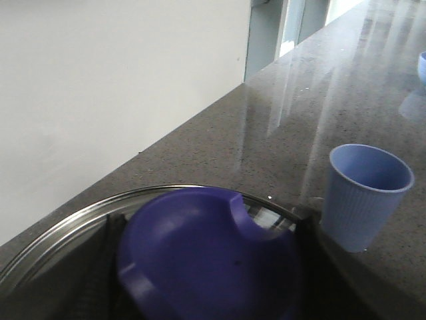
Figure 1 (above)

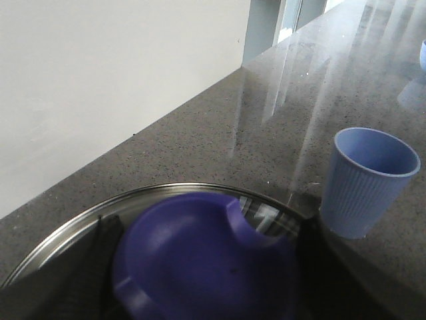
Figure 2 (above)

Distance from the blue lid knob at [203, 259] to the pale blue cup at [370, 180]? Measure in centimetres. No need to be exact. 26 centimeters
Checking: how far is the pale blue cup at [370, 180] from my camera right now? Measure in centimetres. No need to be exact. 32 centimeters
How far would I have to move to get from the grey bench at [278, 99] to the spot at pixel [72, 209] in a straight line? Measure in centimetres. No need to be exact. 42 centimeters
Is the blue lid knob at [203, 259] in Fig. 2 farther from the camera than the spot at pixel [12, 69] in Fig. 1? no
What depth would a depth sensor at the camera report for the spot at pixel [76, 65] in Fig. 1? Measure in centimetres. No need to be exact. 36 centimeters
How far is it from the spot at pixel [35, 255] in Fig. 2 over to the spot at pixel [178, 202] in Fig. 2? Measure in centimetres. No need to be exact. 8 centimeters
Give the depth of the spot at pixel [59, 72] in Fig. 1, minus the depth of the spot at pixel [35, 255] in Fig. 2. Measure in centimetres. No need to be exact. 19 centimeters
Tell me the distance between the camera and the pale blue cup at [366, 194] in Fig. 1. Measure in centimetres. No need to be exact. 33 centimeters
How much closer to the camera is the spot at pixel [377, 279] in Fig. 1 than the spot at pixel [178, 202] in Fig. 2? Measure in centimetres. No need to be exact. 5 centimeters
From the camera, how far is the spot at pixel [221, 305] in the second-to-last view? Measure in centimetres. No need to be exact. 10 centimeters
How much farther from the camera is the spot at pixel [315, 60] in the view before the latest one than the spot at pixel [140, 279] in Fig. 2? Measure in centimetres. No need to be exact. 82 centimeters
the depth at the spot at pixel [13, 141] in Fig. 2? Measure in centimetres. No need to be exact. 32 centimeters
